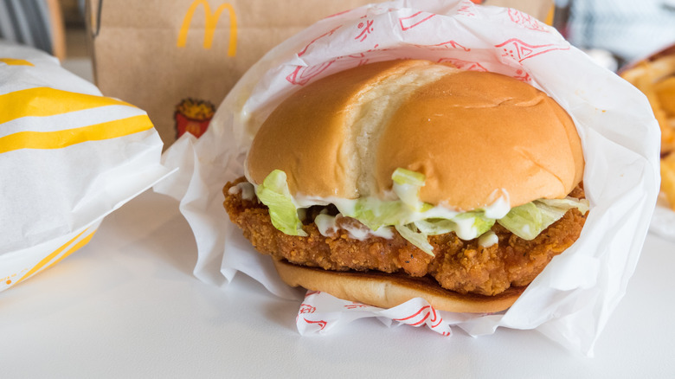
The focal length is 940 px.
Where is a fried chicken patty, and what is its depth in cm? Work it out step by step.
Pixel: (405, 255)
Opposite edges: (231, 219), (563, 250)
Size in the image = √((563 - 231)² + (250 - 219)²) = 333 px
Actual size ≈ 10.6 cm
Distance from the camera = focal length × actual size / size in the image = 940 × 10.6 / 333 = 29.9 cm
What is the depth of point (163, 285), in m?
0.337
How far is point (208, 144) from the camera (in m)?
0.376
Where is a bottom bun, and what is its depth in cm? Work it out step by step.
Pixel: (392, 289)
Opposite edges: (278, 272), (515, 301)
Size in the image = √((515 - 278)² + (301 - 272)²) = 239 px
Actual size ≈ 7.7 cm
Distance from the camera = focal length × actual size / size in the image = 940 × 7.7 / 239 = 30.3 cm
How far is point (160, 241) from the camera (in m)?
0.374
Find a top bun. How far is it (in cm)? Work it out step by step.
Pixel: (421, 138)
Opposite edges: (257, 132), (579, 143)
Size in the image = √((579 - 257)² + (143 - 132)²) = 322 px
Actual size ≈ 10.2 cm
Distance from the camera = focal length × actual size / size in the image = 940 × 10.2 / 322 = 29.8 cm
